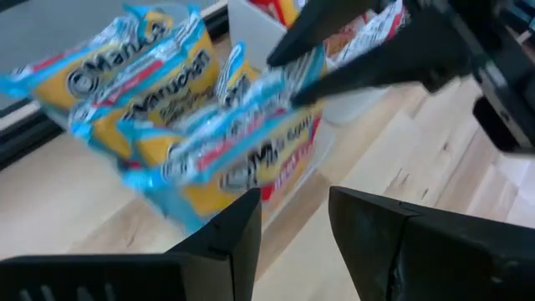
<question>Gripper vs the packet @ (160, 89) in the camera picture: move up or move down to point straight at it?
[a] down
[b] up</question>
<answer>b</answer>
<question>How far do I need to slide sideways to line up with the packet @ (160, 89)?
[a] 0.09 m to the left
[b] 0.09 m to the right</question>
<answer>a</answer>
<question>What's the camera depth reading for the packet @ (160, 89)?
[a] 0.56 m
[b] 0.19 m
[c] 0.33 m
[d] 0.94 m</question>
<answer>b</answer>
